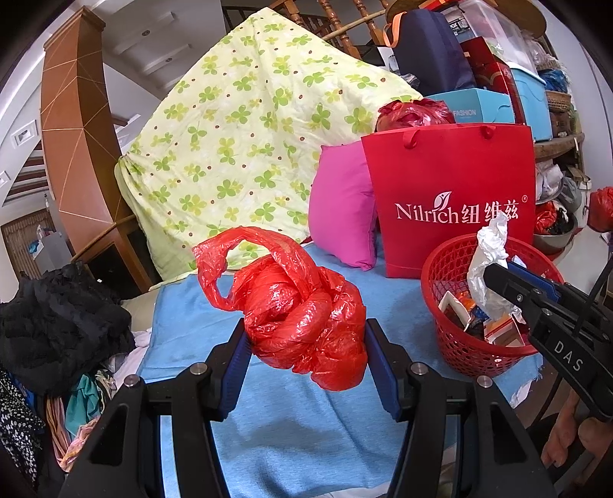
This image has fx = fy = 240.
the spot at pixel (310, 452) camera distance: 247 millimetres
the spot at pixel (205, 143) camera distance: 1026 millimetres
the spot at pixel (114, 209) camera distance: 887 millimetres
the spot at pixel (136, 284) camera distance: 996 millimetres
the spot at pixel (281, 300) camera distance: 100 millimetres
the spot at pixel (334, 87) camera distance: 671 millimetres
